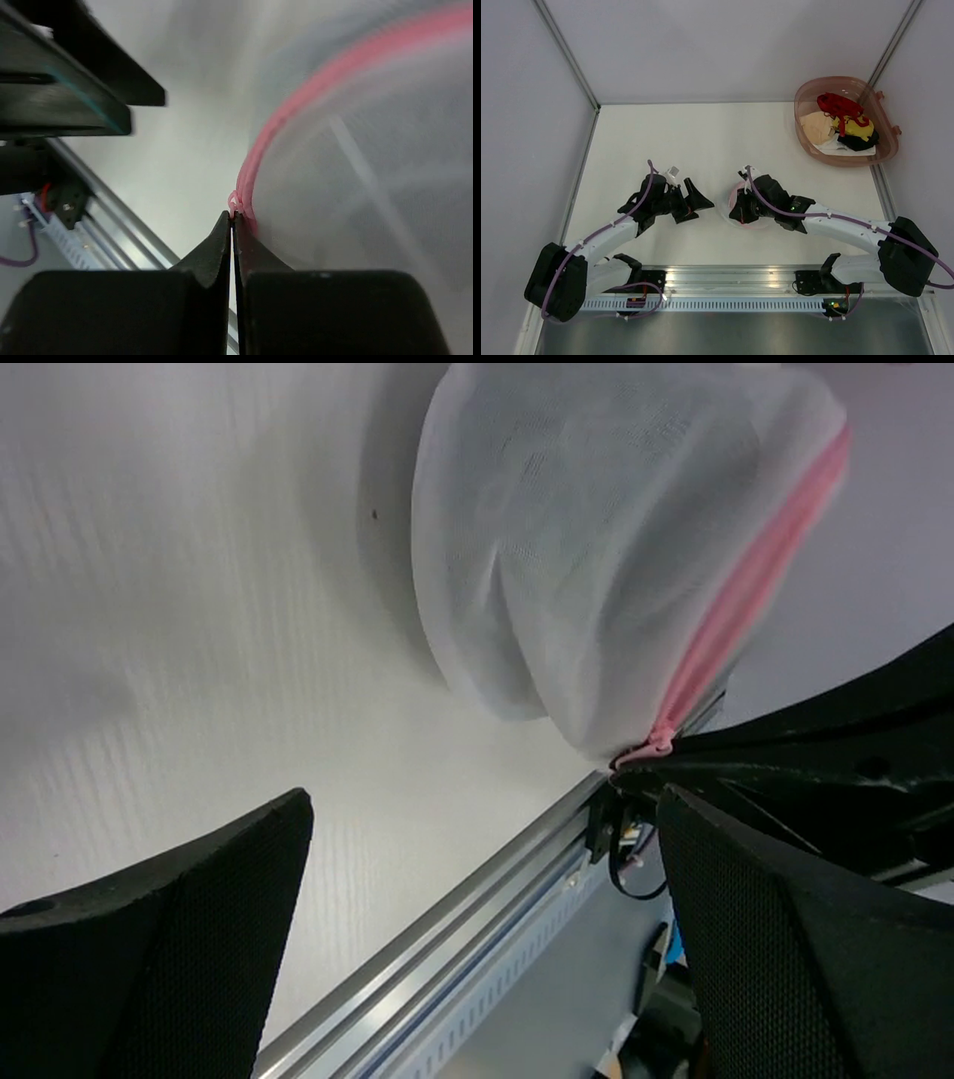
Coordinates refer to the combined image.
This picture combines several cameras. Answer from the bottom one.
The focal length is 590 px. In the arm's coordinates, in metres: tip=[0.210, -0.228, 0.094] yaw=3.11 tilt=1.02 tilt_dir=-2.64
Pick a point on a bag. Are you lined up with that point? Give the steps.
Bag: at (596, 542)
Spot straight below the gripper: (264, 714)
Gap right in the image: about 0.070 m
Gap up in the image: about 0.054 m
Image right, in the arm's axes = (cos(yaw), sin(yaw)) = (cos(3.11), sin(3.11)) = (-1.000, 0.032)
Image up, in the arm's axes = (-sin(yaw), cos(yaw)) = (-0.032, -1.000)
Move = gap right * image right + gap up * image up = 0.070 * (-1.000, 0.032) + 0.054 * (-0.032, -1.000) = (-0.072, -0.052) m
Goal = tip + move = (0.210, -0.228) + (-0.072, -0.052) = (0.138, -0.280) m
Length of the move = sqrt((-0.072)^2 + (-0.052)^2) = 0.089 m
Lined up (within 0.02 m)? 0.089 >= 0.02, so no
